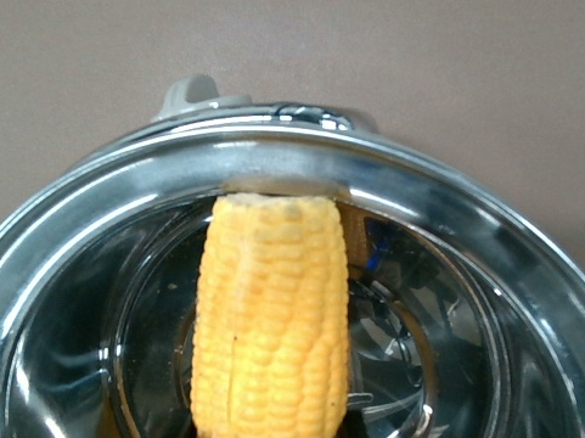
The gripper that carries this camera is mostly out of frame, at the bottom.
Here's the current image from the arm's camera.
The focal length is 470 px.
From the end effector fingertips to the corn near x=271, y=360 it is 43 mm.
